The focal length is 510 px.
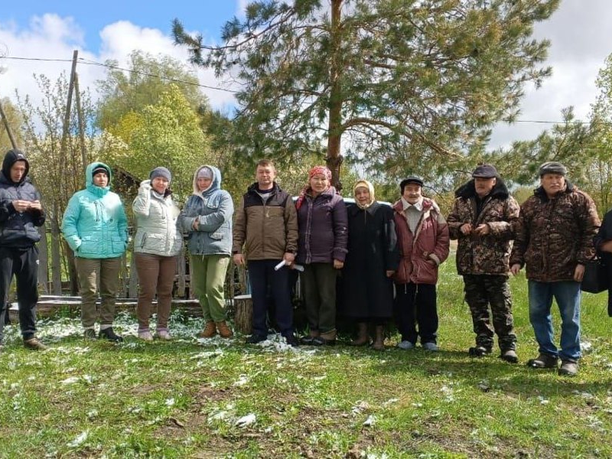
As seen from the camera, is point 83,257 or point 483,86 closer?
point 83,257

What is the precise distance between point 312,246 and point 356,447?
99.2 inches

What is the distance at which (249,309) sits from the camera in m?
5.86

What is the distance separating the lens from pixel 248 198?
5.27 meters

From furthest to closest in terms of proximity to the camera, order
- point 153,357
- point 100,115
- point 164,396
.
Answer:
point 100,115, point 153,357, point 164,396

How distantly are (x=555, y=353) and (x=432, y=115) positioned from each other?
4243mm

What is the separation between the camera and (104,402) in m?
3.42

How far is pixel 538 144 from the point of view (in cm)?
829

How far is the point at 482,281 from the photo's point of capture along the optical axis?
495 centimetres

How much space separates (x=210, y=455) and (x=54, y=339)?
3516mm

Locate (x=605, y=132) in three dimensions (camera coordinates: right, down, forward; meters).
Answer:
(5.08, -1.64, 8.53)

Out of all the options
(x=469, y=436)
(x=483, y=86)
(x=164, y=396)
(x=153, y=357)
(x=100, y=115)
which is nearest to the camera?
(x=469, y=436)

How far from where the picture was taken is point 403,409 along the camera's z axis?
333cm

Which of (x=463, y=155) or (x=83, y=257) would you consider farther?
(x=463, y=155)

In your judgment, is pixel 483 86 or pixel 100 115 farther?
pixel 100 115

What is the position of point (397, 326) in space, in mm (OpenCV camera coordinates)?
(1018, 1077, 5639)

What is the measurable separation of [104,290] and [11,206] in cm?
122

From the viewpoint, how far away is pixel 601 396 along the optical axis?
12.3 feet

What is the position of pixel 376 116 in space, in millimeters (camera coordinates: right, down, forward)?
(1025, -1633, 7342)

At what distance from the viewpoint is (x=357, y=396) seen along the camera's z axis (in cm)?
356

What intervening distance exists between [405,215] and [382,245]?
1.30 ft

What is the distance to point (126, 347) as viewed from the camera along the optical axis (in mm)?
4990

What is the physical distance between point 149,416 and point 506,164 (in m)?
6.90
